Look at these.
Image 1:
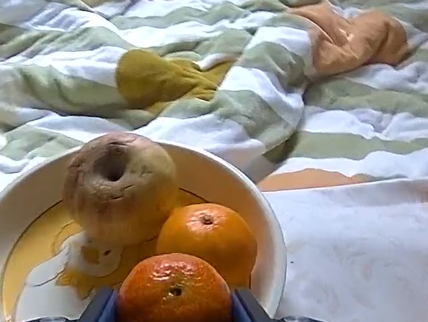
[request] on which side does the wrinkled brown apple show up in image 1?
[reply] left
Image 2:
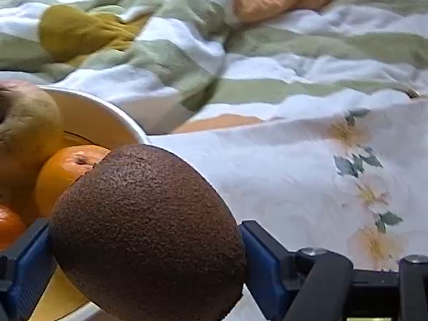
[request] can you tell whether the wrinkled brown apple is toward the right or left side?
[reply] left
